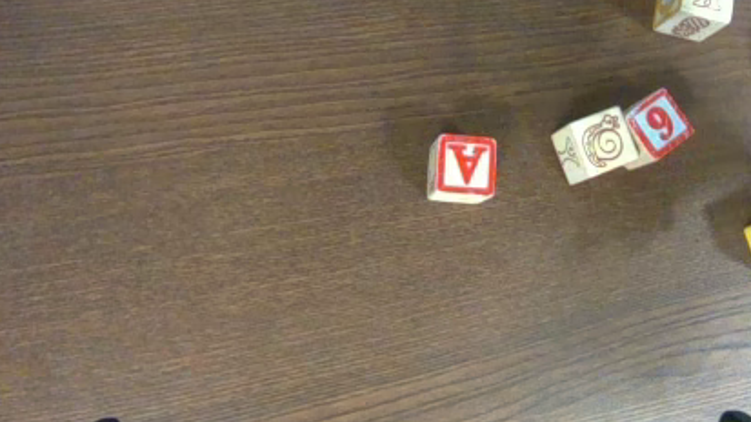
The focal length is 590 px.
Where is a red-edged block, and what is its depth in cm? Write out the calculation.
Location: (462, 162)
Endpoints: (461, 135), (461, 202)
Size in pixels = 202 - 135 = 67 px
Real size: about 3.4 cm
Distance from the camera = focal length * real size / size in pixels = 590 * 3.4 / 67 = 29.9 cm
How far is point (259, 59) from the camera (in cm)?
31.3
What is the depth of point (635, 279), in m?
0.337
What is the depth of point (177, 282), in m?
0.299
